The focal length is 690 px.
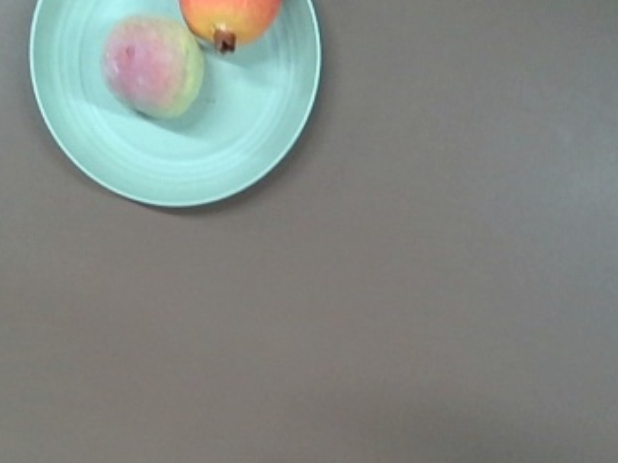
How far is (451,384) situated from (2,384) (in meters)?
0.396

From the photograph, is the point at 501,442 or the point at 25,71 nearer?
the point at 25,71

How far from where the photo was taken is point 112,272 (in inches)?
22.67

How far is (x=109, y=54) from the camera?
503mm

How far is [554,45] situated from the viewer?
0.577 m

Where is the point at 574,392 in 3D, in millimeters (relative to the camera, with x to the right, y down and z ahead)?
(226, 139, 602)

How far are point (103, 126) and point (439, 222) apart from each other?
11.28 inches

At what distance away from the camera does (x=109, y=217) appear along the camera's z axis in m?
0.572

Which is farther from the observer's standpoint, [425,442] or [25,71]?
[425,442]

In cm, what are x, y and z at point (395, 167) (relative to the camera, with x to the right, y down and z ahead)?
(6.9, -5.1, 58.0)

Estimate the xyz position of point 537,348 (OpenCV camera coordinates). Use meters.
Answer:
(0.192, 0.101, 0.597)

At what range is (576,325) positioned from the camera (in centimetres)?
59.7

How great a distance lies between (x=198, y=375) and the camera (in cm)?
58.6

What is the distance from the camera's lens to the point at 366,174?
579mm

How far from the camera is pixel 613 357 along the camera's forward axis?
23.65 inches

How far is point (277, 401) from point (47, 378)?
0.677 feet

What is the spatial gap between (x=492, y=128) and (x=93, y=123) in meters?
0.323

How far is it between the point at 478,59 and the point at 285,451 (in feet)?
1.194

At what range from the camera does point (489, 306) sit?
59.2 cm

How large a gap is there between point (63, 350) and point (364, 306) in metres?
0.266
